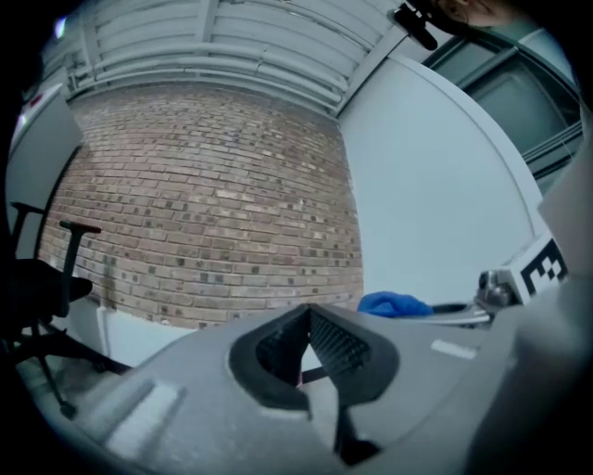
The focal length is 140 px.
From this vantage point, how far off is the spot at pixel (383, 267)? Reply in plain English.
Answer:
The distance between the lens and the spot at pixel (383, 267) is 835 mm.
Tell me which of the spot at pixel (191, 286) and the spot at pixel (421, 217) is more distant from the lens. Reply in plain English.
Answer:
Given the spot at pixel (191, 286) and the spot at pixel (421, 217), the farther one from the lens is the spot at pixel (421, 217).
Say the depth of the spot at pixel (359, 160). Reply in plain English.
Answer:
From where the picture was taken, the spot at pixel (359, 160) is about 1125 mm away.
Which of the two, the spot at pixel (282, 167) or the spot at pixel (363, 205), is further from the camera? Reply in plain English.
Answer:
Of the spot at pixel (282, 167) and the spot at pixel (363, 205), the one with the larger depth is the spot at pixel (363, 205).
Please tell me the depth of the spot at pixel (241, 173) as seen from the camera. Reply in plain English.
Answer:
The distance between the lens and the spot at pixel (241, 173) is 761 mm.
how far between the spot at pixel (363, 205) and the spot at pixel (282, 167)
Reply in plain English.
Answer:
The spot at pixel (363, 205) and the spot at pixel (282, 167) sit about 684 mm from each other.
